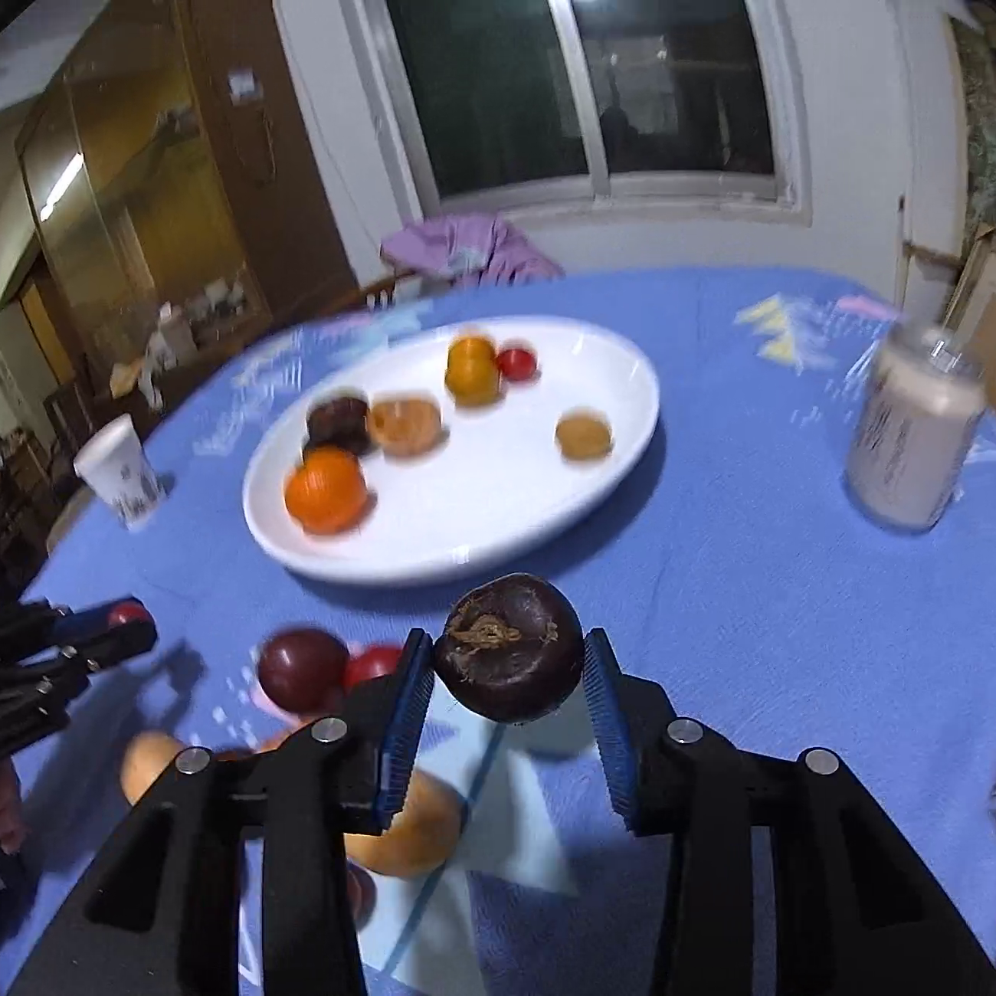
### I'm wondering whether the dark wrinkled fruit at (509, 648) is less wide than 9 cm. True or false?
true

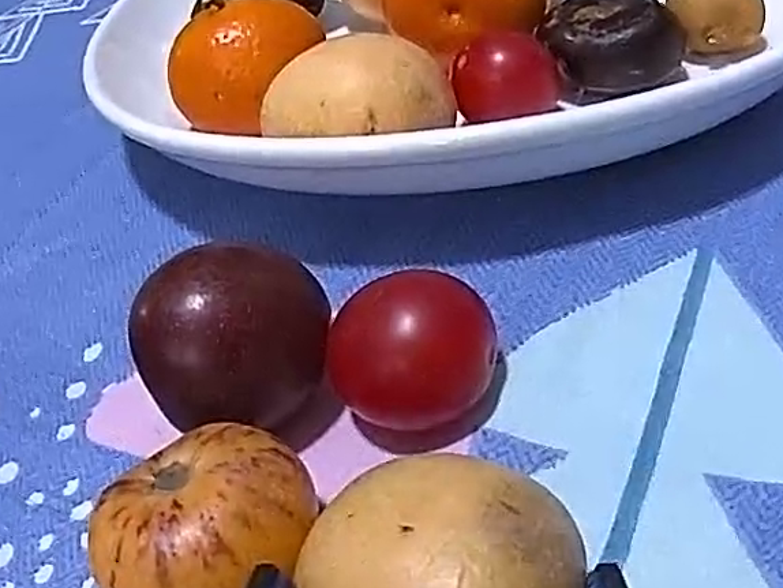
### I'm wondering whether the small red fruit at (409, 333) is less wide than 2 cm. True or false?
false

